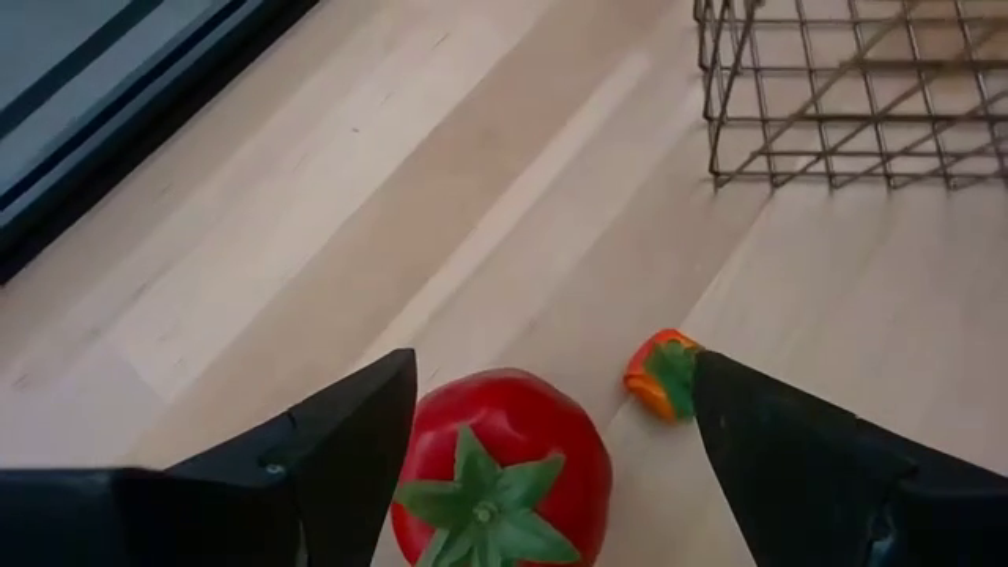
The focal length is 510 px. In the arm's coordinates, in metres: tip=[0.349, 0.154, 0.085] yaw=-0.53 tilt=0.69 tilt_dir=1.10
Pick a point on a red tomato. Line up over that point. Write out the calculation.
Red tomato: pixel (504, 471)
Spot straight below the gripper: (550, 404)
Gap right in the image ≈ -0.014 m
Gap up in the image ≈ -0.018 m
Image right, in the arm's axes = (cos(yaw), sin(yaw)) = (cos(-0.53), sin(-0.53)) = (0.863, -0.506)
Image up, in the arm's axes = (-sin(yaw), cos(yaw)) = (0.506, 0.863)
Move = gap right × image right + gap up × image up = -0.014 × (0.863, -0.506) + (-0.018) × (0.506, 0.863) = (-0.021, -0.008) m
New position = tip + move = (0.349, 0.154) + (-0.021, -0.008) = (0.328, 0.146) m
Distance to move = √((-0.021)² + (-0.008)²) = 0.022 m
Lined up already (within 0.02 m)? 0.022 ≥ 0.02, so no
